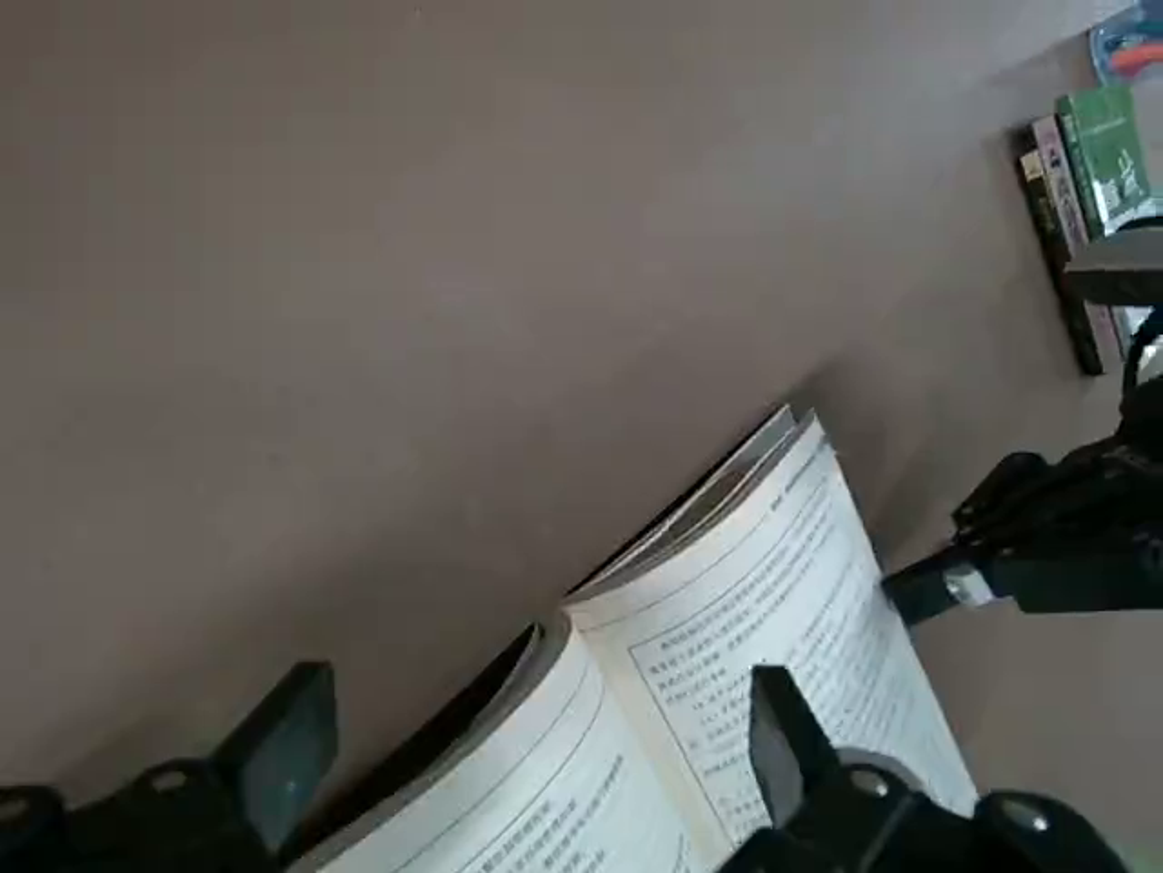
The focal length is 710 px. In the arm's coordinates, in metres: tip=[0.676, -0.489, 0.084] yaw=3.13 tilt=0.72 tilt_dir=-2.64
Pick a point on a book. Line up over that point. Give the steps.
Book: pixel (604, 762)
Going straight down, the gripper lands at: (403, 651)
Offset right in the picture ≈ 0.054 m
Offset up in the picture ≈ -0.034 m
Picture right, in the arm's axes = (cos(yaw), sin(yaw)) = (cos(3.13), sin(3.13)) = (-1.000, 0.012)
Picture up, in the arm's axes = (-sin(yaw), cos(yaw)) = (-0.012, -1.000)
Move = offset right · picture right + offset up · picture up = 0.054 · (-1.000, 0.012) + (-0.034) · (-0.012, -1.000) = (-0.054, 0.035) m
Target = tip + move = (0.676, -0.489) + (-0.054, 0.035) = (0.622, -0.454) m
Distance to move = √((-0.054)² + 0.035²) = 0.064 m
Already lined up (within 0.02 m)? 0.064 ≥ 0.02, so no
